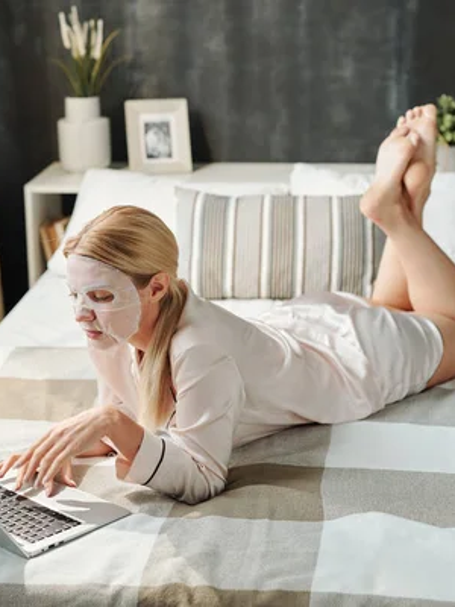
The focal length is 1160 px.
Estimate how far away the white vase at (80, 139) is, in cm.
365.6
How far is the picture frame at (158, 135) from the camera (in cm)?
369.9
